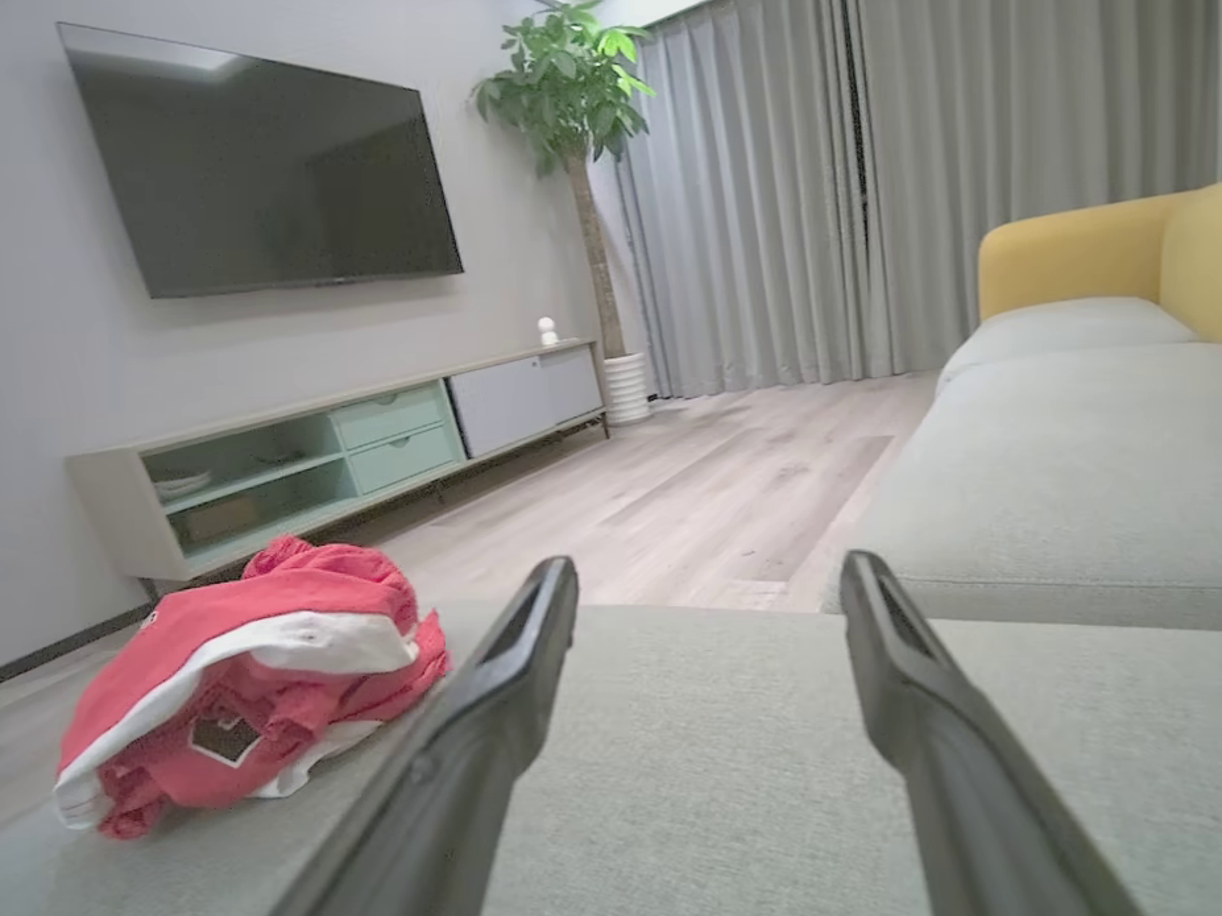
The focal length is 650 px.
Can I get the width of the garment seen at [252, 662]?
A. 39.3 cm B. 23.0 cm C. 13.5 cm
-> C
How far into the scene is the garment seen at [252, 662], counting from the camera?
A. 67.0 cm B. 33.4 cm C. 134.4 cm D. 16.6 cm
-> B
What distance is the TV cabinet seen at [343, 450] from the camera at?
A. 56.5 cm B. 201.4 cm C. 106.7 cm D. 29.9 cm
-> B
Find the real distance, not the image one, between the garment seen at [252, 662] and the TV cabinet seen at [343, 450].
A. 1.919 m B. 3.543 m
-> A
